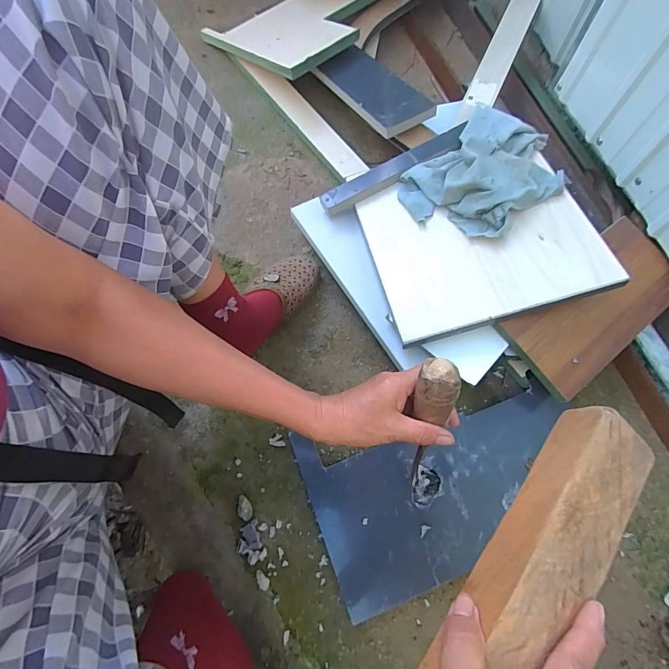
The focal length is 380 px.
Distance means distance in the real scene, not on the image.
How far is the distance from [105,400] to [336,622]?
1.186 ft

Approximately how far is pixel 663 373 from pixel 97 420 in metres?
0.678

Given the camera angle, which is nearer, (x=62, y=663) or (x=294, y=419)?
(x=62, y=663)

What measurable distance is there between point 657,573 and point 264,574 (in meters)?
0.480

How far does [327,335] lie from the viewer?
0.575 m

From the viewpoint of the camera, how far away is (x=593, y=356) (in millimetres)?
489

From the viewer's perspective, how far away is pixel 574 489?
0.245 meters

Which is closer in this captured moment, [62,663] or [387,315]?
[62,663]

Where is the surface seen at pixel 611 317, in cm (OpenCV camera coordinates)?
(36.5, -2.3, 50.3)

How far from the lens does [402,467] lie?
0.491 metres

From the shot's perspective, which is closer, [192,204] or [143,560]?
[192,204]

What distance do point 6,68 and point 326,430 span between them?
32.0cm

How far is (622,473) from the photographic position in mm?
261

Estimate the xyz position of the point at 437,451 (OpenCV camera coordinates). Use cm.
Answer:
(13.4, 15.3, 49.8)

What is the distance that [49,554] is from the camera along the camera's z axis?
0.285m

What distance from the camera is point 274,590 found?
1.487ft

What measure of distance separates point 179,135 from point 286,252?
0.321 m

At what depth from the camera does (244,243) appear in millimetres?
642

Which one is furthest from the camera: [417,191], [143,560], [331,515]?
[143,560]

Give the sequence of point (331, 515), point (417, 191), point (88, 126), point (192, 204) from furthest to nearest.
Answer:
point (417, 191) → point (331, 515) → point (192, 204) → point (88, 126)

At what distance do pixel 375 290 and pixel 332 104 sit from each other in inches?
17.16

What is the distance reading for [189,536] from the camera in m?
0.474

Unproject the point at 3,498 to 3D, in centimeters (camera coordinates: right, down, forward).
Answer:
(-21.9, 10.9, 25.3)
